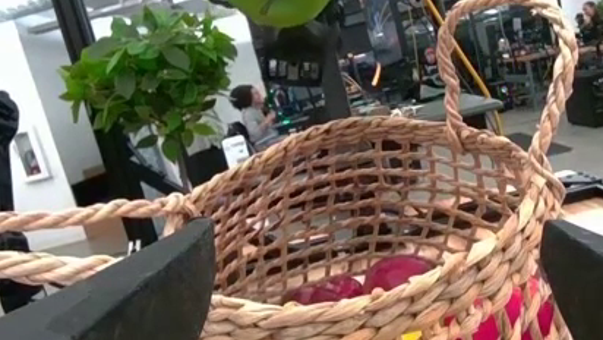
**How far is the basket at column 360, row 254 from the end effector fingertips?**
15.1 inches

